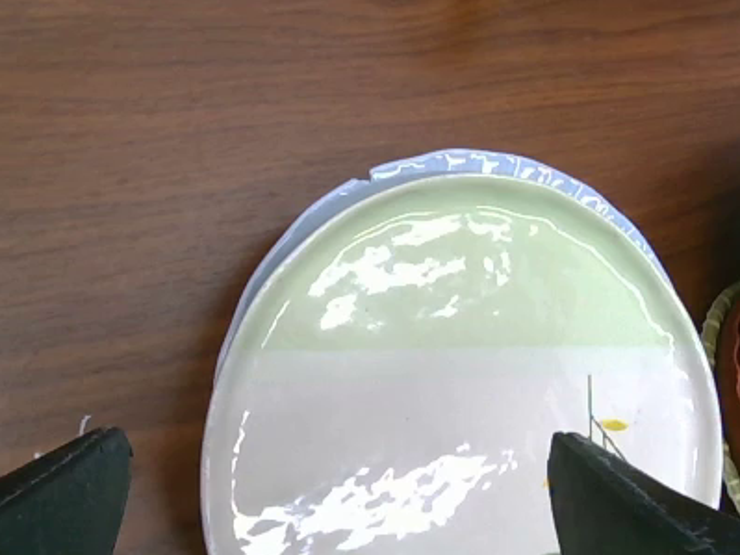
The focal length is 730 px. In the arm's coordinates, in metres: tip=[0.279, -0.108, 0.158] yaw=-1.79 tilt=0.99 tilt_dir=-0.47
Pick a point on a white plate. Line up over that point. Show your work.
White plate: pixel (466, 318)
Where the gripper would land: (250, 427)
Offset right in the picture ≈ 0.079 m
Offset up in the picture ≈ 0.038 m
Picture right, in the arm's axes = (cos(yaw), sin(yaw)) = (cos(-1.79), sin(-1.79)) = (-0.217, -0.976)
Picture up, in the arm's axes = (-sin(yaw), cos(yaw)) = (0.976, -0.217)
Move = offset right × picture right + offset up × picture up = 0.079 × (-0.217, -0.976) + 0.038 × (0.976, -0.217) = (0.020, -0.085) m
New position = tip + move = (0.279, -0.108) + (0.020, -0.085) = (0.299, -0.193) m
Length of the move = √(0.020² + (-0.085)²) = 0.087 m
Lined up already (within 0.02 m)? 0.087 ≥ 0.02, so no
